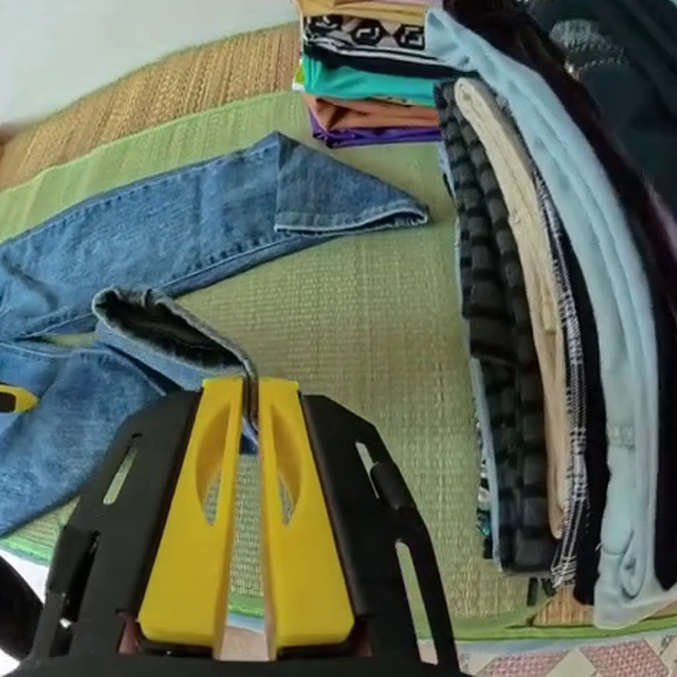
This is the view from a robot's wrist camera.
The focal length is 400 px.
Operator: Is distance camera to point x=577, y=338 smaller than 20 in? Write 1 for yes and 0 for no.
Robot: 1
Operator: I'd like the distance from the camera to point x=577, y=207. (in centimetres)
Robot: 23.0
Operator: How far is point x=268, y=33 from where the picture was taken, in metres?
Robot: 0.797
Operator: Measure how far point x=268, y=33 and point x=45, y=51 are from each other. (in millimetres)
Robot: 598
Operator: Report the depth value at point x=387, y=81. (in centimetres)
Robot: 47.9
